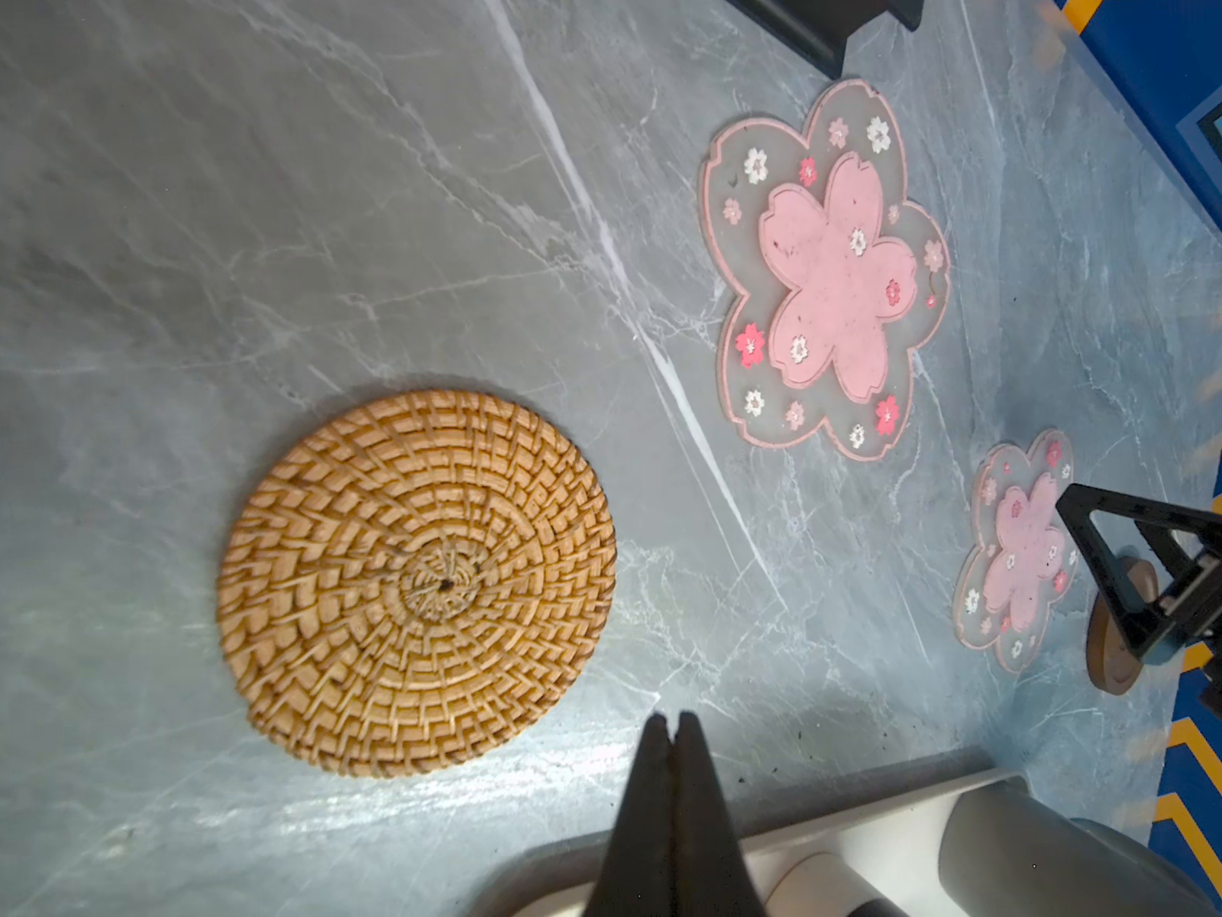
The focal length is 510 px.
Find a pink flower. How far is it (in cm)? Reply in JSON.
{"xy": [836, 307], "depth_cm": 23.0}
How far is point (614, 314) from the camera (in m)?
0.177
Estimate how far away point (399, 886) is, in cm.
15.9
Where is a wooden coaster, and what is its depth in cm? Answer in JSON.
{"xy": [1116, 670], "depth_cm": 42.5}
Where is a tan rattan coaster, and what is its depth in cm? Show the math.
Location: (418, 571)
Edge pixels: (350, 412), (483, 751)
Size in the image = √((483 − 350)² + (751 − 412)²) = 364 px
Real size ≈ 10.5 cm
Depth = focal length × real size / size in the image = 510 × 10.5 / 364 = 14.7 cm
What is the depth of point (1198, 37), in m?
0.340
